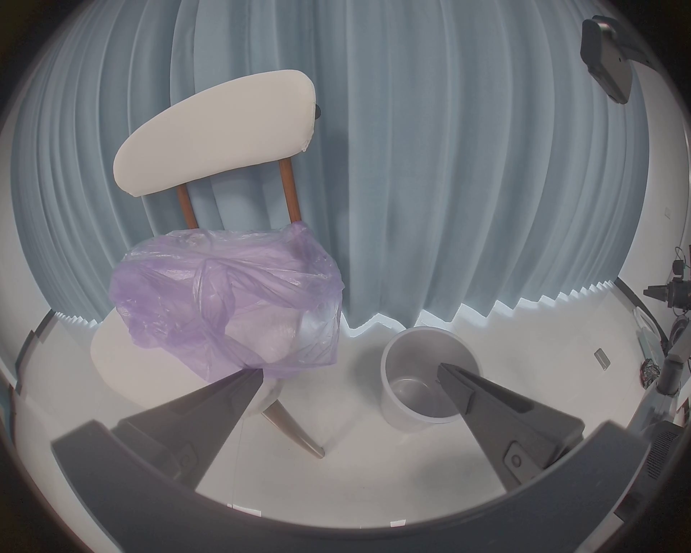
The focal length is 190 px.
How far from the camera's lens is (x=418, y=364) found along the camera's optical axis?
46.8 centimetres

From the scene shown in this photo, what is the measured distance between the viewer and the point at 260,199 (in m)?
0.477

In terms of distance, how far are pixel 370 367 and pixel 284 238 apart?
509 mm

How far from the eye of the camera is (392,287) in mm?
605

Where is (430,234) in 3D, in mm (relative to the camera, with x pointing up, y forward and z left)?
(112, 453, -220)

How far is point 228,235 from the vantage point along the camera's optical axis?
341 mm

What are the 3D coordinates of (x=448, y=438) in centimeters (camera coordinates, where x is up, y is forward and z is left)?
(-47.3, 39.8, -30.2)

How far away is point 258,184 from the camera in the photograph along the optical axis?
0.453 metres

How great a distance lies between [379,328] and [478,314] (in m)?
0.497

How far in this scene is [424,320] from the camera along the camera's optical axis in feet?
2.398

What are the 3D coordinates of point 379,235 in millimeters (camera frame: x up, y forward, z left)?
(116, 509, -95)

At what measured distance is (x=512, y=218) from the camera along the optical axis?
0.478 meters

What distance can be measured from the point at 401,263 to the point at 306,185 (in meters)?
0.339

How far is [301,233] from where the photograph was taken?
1.196 feet

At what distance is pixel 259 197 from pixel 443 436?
877 millimetres

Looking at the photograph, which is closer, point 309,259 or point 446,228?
point 309,259

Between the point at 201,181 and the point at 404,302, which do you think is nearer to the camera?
the point at 201,181

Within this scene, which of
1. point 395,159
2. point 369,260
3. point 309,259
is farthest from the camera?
point 369,260

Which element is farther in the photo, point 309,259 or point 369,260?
point 369,260

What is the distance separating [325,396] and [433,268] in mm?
532

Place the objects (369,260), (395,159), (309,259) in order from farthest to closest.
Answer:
(369,260) → (395,159) → (309,259)

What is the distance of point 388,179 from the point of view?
0.429 metres

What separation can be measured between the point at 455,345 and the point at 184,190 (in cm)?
75.1
